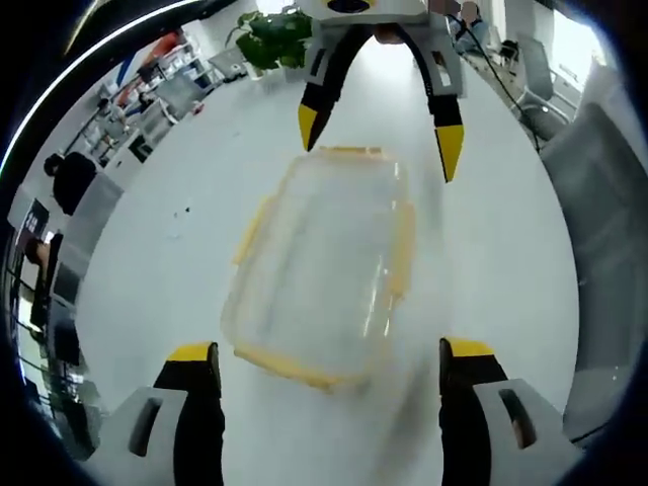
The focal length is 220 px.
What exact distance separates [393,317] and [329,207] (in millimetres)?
136

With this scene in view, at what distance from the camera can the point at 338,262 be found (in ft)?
0.67

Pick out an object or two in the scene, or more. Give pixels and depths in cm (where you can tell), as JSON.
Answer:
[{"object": "white table", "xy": [163, 263], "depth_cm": 26.3}, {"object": "grey chair", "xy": [608, 252]}, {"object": "green plant", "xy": [273, 25]}, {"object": "clear plastic food container", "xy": [324, 268]}]

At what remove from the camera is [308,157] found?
0.954 ft

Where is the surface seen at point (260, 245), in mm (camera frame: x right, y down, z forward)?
(-77, 2, 234)

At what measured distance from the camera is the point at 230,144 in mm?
377

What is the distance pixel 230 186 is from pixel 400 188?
0.810ft

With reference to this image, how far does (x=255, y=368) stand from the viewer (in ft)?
0.56

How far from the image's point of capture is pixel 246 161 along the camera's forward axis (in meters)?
0.33

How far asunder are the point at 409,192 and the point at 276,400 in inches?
9.95

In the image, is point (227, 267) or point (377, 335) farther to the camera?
point (227, 267)

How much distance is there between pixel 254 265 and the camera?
22.3cm

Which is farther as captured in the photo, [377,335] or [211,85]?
[211,85]

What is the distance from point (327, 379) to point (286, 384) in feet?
0.13

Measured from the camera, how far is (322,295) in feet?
0.63

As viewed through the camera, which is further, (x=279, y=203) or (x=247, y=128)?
(x=247, y=128)

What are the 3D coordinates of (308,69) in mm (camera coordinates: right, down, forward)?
(-18, -150, 140)

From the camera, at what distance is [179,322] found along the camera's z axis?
8.22 inches
